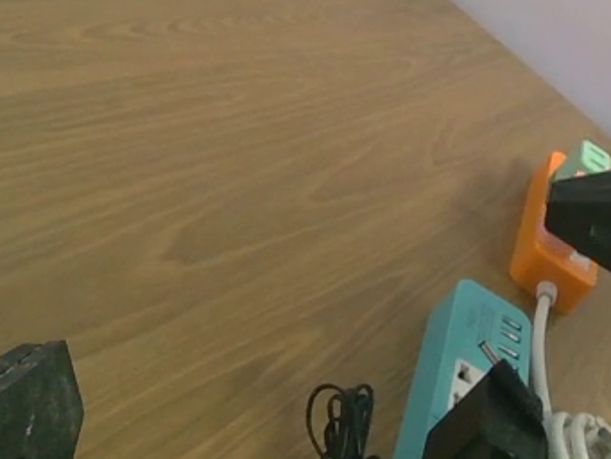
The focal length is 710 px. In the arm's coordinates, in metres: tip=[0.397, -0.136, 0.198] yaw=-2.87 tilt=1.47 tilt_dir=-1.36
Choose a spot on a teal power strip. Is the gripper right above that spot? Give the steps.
Teal power strip: pixel (461, 361)
Where the gripper would land: below the picture
Gap right in the picture ≈ 0.126 m
Gap up in the picture ≈ 0.169 m
Picture right, in the arm's axes = (cos(yaw), sin(yaw)) = (cos(-2.87), sin(-2.87)) = (-0.963, -0.268)
Picture up, in the arm's axes = (-sin(yaw), cos(yaw)) = (0.268, -0.963)
Move = gap right × picture right + gap up × picture up = 0.126 × (-0.963, -0.268) + 0.169 × (0.268, -0.963) = (-0.076, -0.197) m
Target = tip + move = (0.397, -0.136) + (-0.076, -0.197) = (0.321, -0.333) m
Distance to move = √((-0.076)² + (-0.197)²) = 0.211 m
Lined up (within 0.02 m)? 0.211 ≥ 0.02, so no
